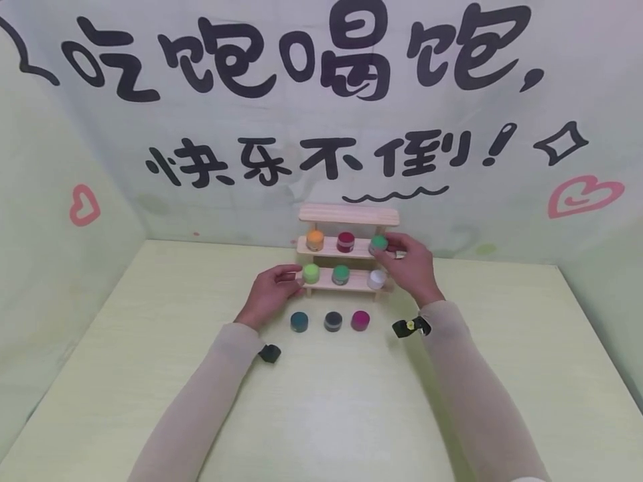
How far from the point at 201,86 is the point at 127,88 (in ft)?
0.344

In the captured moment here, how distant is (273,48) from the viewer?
0.398 metres

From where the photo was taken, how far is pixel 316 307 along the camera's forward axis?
63.4 centimetres

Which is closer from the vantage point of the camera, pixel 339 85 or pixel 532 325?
pixel 339 85

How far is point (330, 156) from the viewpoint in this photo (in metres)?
0.537

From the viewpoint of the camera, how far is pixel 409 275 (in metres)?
0.521

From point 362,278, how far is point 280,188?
0.258 metres

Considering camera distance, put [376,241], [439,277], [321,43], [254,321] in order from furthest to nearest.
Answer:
1. [439,277]
2. [376,241]
3. [254,321]
4. [321,43]

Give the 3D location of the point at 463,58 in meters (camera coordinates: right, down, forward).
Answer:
(0.179, -0.254, 0.387)

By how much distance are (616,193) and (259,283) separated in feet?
2.148

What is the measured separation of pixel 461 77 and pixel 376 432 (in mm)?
574

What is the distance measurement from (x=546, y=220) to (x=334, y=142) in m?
0.441

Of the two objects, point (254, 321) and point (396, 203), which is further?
point (396, 203)

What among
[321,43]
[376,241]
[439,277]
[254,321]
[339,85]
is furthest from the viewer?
[439,277]

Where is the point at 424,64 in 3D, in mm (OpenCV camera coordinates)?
(134, -254, 400)

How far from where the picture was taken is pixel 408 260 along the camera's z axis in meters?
0.526

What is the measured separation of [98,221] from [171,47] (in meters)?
0.367

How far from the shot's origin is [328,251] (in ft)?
2.003

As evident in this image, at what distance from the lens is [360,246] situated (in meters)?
0.627

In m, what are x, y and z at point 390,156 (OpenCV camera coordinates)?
(0.116, -0.158, 0.520)

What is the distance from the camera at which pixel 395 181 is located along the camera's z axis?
56.6cm

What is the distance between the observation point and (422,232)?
0.670m

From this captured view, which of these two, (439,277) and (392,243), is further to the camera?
(439,277)
